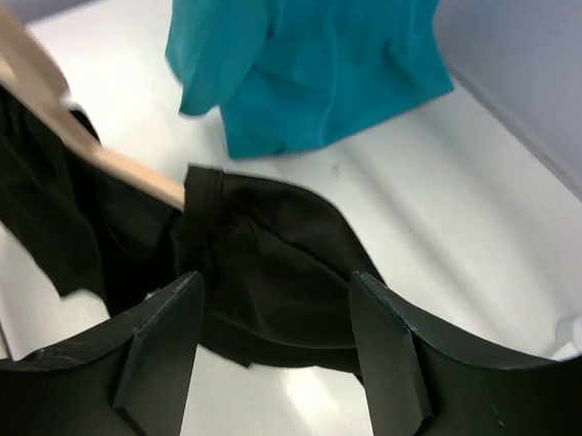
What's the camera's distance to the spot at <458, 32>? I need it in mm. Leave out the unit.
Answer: 622
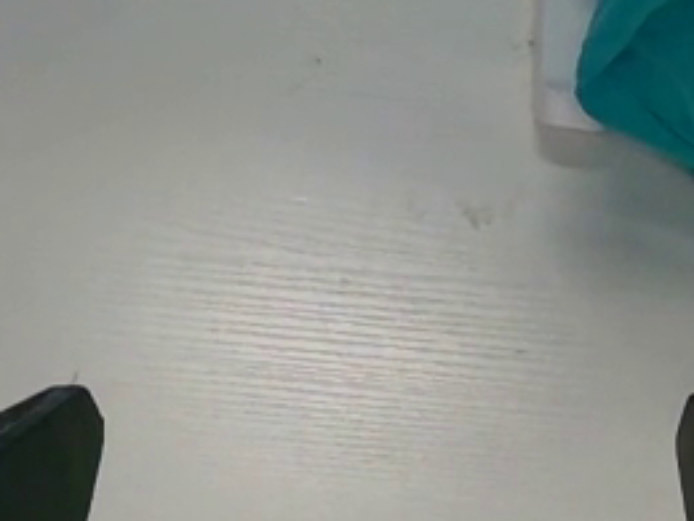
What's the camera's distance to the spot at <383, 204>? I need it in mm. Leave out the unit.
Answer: 441
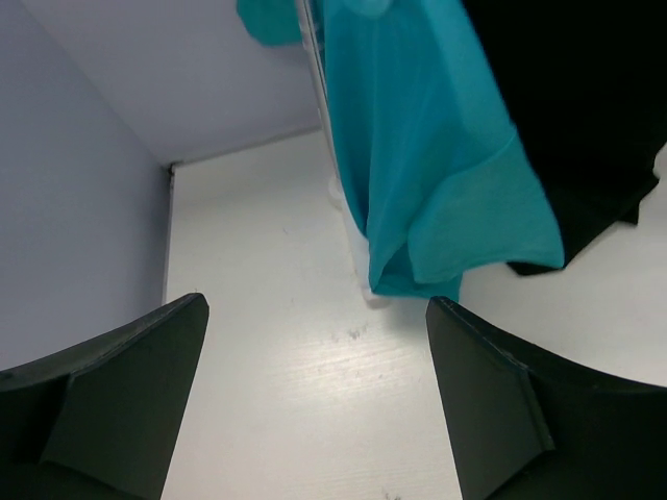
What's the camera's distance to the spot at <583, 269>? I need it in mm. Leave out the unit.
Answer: 495
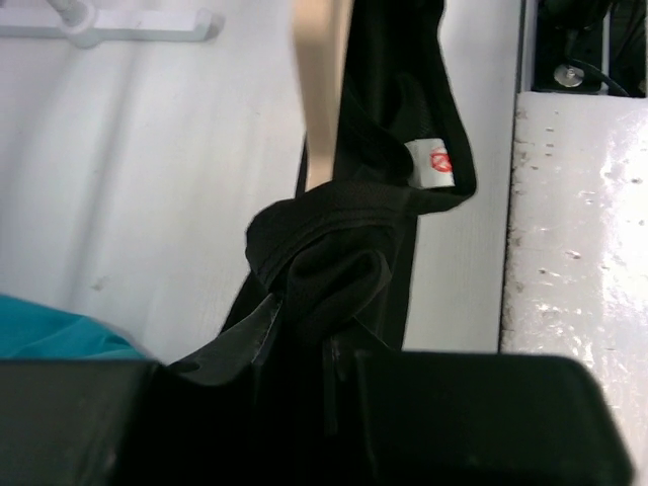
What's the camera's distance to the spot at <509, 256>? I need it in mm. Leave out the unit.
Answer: 400
